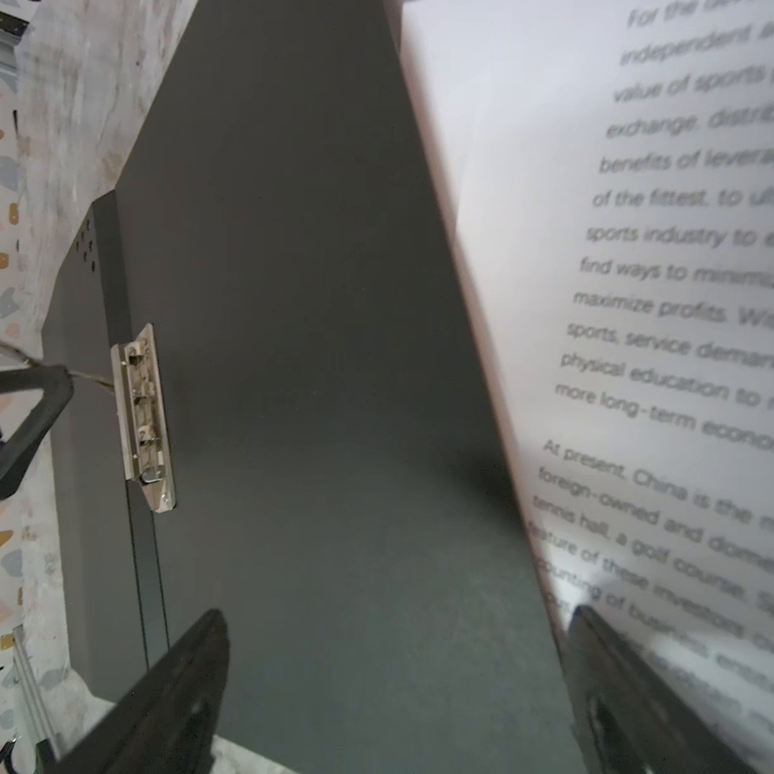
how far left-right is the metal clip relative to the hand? 14.1 cm left
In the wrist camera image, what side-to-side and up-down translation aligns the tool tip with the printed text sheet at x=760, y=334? 6.3 cm right, 6.1 cm up
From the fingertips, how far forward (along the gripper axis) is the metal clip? 14.9 cm
